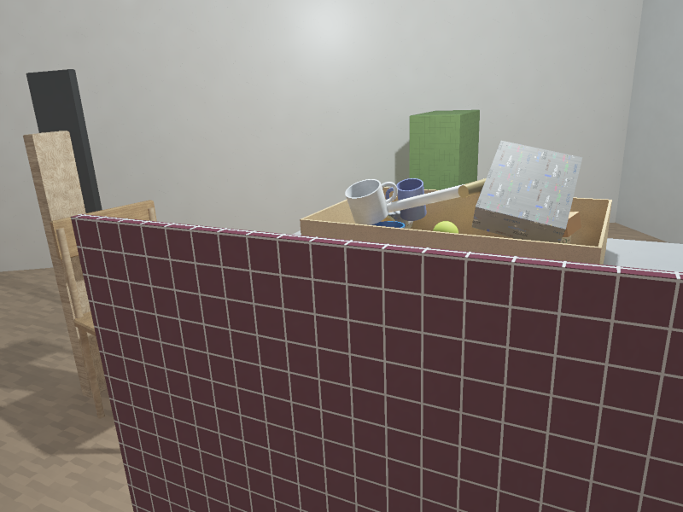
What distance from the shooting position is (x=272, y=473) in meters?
0.820

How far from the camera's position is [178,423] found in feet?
2.927

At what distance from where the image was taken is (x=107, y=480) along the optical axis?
1789mm

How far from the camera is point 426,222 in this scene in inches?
55.77

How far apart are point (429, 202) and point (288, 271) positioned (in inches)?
23.49

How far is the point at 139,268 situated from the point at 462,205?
85.0cm

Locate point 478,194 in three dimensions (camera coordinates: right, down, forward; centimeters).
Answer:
(35.5, -15.8, 132.4)

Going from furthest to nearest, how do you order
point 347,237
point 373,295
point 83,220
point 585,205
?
point 585,205, point 347,237, point 83,220, point 373,295

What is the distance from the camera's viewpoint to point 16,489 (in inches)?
69.64

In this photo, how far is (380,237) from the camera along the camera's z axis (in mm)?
1049

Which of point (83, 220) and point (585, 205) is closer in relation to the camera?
point (83, 220)

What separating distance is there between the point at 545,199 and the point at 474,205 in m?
0.364

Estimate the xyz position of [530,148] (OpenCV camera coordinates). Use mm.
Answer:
(396, -226, 1071)

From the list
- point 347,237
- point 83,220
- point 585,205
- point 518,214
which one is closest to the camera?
point 83,220

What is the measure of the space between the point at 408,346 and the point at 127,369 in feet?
1.798

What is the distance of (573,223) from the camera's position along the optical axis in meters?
1.096

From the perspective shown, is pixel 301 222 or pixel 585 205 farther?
pixel 585 205

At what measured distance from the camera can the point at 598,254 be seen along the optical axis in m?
0.857

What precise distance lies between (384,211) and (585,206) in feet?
1.554

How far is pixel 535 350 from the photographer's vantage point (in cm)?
56.4

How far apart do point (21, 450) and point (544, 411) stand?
2093 mm

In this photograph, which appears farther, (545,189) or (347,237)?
(347,237)

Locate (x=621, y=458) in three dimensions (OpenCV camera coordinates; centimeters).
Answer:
(30.5, 22.1, 55.7)
